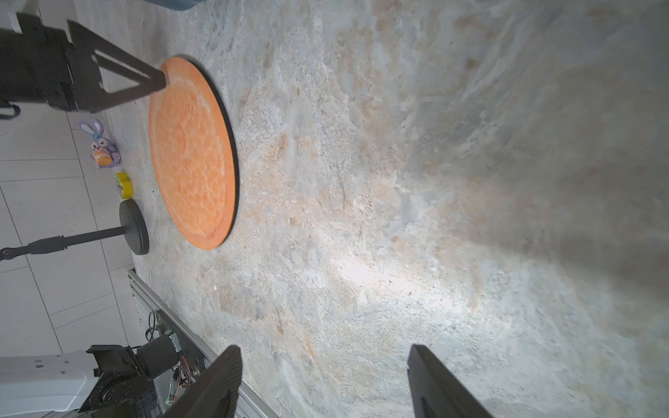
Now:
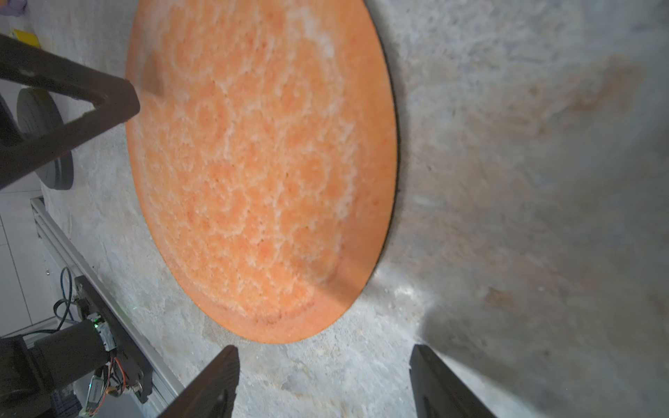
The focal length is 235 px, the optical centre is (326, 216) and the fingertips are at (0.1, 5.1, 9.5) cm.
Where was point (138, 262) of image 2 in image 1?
[185, 281]
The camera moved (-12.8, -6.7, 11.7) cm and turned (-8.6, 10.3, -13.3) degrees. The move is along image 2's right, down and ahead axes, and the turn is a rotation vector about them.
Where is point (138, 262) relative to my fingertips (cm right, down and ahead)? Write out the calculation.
Match in image 1: (185, 281)
Lens distortion: small, but non-square pixels can throw off triangulation
Estimated depth: about 25.3 cm
Right of the camera: about -20.3 cm
Down from the camera: about 4.6 cm
Offset = (right, down, depth) - fingertips = (-20.3, 4.6, 25.3) - (0.1, 5.1, 9.5) = (-20.4, -0.5, 15.8) cm
Would the fingertips close on that exact spot? no
